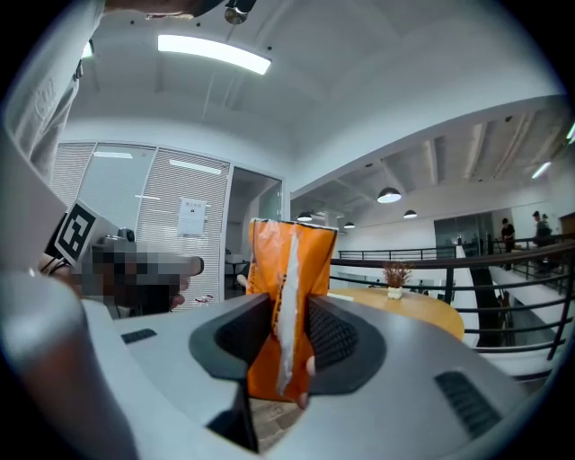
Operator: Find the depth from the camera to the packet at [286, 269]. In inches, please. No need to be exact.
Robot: Roughly 4 in.
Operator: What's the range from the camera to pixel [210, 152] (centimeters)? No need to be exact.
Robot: Its depth is about 145 cm.
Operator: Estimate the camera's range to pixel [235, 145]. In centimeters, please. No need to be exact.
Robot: I'd say 164 cm.
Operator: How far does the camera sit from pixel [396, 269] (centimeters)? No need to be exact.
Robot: 71 cm or so.
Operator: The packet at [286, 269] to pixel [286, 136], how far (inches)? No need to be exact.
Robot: roughly 102 in
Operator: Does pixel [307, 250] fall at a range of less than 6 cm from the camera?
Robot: Nope.
